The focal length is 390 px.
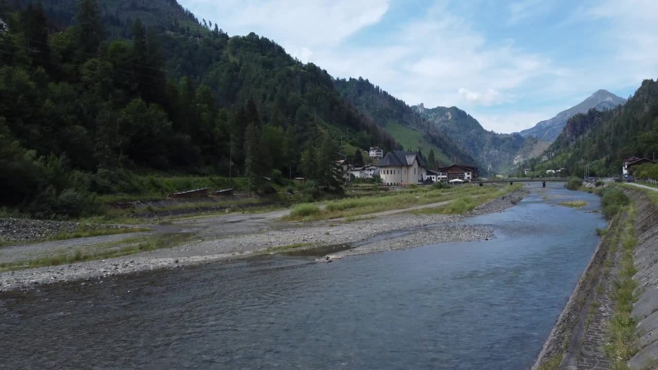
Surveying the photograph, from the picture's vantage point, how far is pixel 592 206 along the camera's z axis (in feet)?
193

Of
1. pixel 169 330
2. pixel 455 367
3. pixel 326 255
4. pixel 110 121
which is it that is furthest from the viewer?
pixel 110 121

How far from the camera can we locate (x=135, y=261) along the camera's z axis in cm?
2239

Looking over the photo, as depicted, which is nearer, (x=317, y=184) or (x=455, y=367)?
(x=455, y=367)

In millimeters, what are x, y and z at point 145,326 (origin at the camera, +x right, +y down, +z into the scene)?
(-5969, 4583, 12727)

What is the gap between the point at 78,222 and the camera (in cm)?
3691

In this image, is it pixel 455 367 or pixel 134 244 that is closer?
pixel 455 367

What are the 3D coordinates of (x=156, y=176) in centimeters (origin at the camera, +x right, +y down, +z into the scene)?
(-2941, -153, 6662)

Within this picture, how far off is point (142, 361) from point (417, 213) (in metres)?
44.7

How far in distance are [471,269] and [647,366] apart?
12962 mm

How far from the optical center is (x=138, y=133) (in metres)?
69.4

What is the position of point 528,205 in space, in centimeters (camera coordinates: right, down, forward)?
(3476, 354, 6838)

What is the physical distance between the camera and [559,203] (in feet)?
225

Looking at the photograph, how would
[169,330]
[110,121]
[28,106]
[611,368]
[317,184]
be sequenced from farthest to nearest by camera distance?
1. [317,184]
2. [110,121]
3. [28,106]
4. [169,330]
5. [611,368]

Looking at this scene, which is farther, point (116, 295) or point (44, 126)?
point (44, 126)

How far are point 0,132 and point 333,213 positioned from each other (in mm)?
36781

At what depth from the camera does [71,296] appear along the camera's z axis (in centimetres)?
1572

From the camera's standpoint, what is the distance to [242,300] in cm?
1539

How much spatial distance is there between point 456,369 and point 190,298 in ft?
34.1

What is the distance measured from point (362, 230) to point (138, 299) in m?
22.9

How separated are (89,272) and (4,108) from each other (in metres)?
44.1

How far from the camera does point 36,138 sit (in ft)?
169

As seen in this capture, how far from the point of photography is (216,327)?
12.6m
